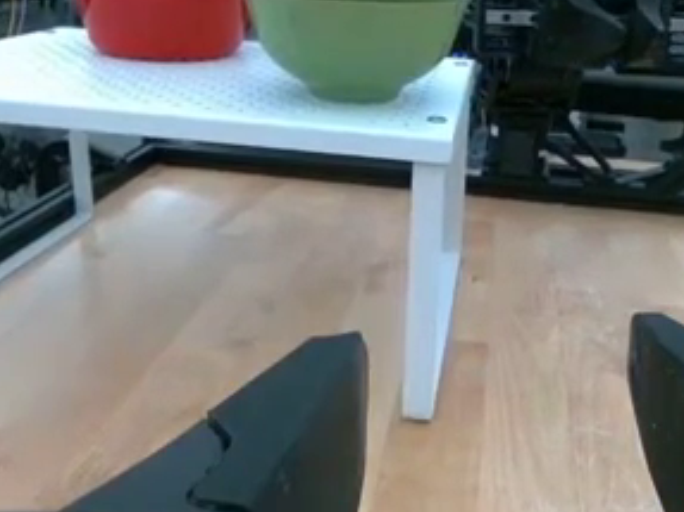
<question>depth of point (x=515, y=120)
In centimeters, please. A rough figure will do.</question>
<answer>About 72 cm.</answer>
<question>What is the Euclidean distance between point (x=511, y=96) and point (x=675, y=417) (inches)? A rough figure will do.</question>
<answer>It's about 25 in.</answer>
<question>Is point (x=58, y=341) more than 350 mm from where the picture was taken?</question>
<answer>yes</answer>
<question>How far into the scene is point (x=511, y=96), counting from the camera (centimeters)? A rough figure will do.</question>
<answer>Point (x=511, y=96) sits about 70 cm away.</answer>
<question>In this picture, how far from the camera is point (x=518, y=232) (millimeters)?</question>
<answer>It's about 660 mm away.</answer>
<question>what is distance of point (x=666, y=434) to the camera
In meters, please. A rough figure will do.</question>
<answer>Estimated at 0.09 m.</answer>
